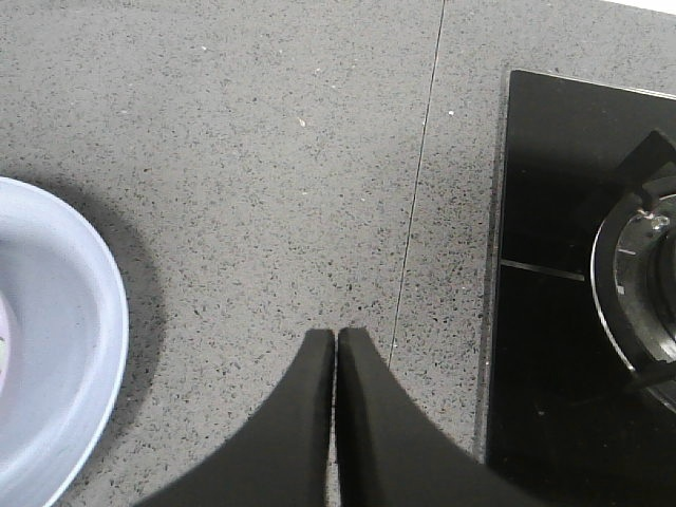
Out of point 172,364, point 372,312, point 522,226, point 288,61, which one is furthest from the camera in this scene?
point 288,61

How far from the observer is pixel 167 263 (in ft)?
1.101

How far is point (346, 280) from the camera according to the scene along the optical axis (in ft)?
1.112

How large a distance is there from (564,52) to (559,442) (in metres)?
0.316

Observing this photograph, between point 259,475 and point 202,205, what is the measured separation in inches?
12.14

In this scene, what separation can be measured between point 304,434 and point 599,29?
49.7 centimetres

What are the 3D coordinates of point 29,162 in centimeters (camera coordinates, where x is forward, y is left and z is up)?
(36.2, 21.5, 5.2)

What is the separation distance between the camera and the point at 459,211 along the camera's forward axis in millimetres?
368

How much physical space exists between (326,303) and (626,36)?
1.182 ft

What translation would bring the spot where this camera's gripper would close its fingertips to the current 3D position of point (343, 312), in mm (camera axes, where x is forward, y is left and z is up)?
(209, -2, -17)

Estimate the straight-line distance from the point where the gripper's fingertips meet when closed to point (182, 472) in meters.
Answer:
0.206

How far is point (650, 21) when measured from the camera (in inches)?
18.45

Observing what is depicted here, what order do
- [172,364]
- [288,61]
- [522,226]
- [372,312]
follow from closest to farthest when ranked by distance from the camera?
[172,364]
[372,312]
[522,226]
[288,61]

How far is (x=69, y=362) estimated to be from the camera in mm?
297

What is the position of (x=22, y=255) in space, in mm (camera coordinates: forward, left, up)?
(320, 194, -11)

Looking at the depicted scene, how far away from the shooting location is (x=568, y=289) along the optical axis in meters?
0.342

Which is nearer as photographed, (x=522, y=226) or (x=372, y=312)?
(x=372, y=312)

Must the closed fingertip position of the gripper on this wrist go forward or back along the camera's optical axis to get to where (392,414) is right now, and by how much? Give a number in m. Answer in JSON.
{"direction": "back", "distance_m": 0.039}

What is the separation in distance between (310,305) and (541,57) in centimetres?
29.2

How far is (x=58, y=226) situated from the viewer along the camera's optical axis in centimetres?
31.6

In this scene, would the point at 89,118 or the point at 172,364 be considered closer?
the point at 172,364

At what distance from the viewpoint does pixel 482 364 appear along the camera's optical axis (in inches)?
12.61

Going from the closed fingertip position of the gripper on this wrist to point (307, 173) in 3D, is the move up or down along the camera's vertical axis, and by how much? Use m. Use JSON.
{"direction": "up", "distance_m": 0.076}

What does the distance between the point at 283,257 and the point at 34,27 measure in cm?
28.4

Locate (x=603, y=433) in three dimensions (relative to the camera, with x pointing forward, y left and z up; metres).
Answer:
(0.303, -0.151, -0.112)

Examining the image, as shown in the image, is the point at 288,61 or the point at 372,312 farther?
the point at 288,61

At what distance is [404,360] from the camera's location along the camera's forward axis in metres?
0.318
